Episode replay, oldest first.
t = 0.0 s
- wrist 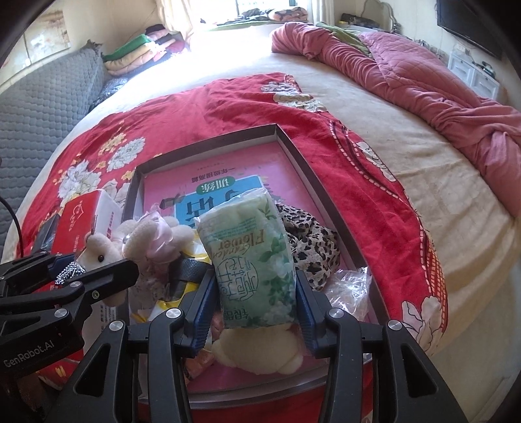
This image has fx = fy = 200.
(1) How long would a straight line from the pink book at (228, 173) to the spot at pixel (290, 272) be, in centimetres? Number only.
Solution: 19.2
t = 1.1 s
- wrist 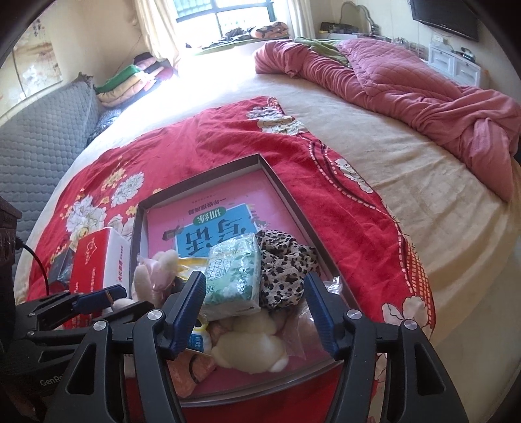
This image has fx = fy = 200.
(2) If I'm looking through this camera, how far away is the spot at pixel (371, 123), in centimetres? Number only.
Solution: 39.2
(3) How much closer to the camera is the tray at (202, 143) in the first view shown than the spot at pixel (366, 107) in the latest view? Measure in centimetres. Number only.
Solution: 17.0
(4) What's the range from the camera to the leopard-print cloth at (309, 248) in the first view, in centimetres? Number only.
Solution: 14.4
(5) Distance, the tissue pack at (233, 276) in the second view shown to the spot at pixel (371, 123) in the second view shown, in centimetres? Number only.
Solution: 48.3
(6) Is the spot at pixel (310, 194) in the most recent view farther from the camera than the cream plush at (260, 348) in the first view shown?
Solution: yes
